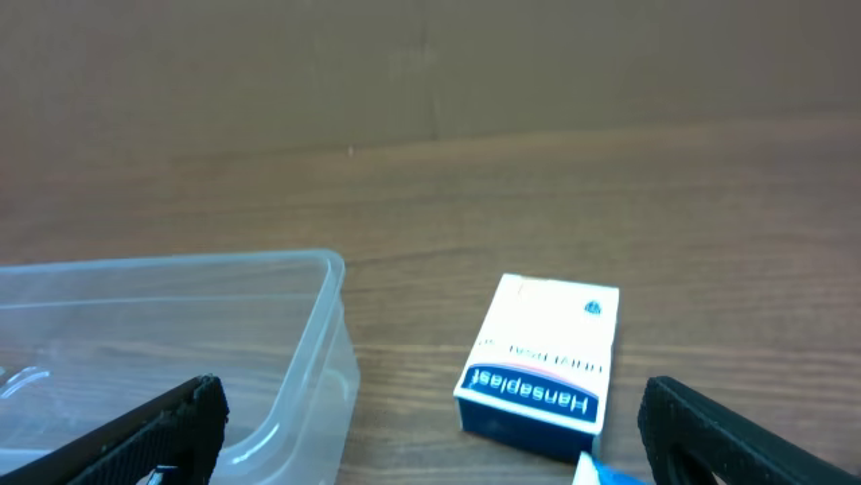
Move the container at (124,325), not the camera: which way, horizontally, gets it centred in the image?

right

From this view, does the white Hansaplast box at (533,384) appear narrower than 3 cm? Return a boolean.

false

Which side is the container at (124,325) on compared to the white Hansaplast box at (533,384) in the image, right or left?

left

